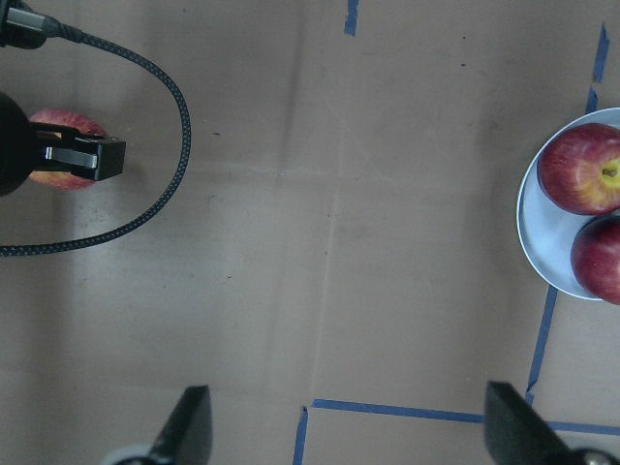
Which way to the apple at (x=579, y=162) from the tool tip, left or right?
Right.
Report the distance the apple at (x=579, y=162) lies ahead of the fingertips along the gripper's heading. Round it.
22 cm.
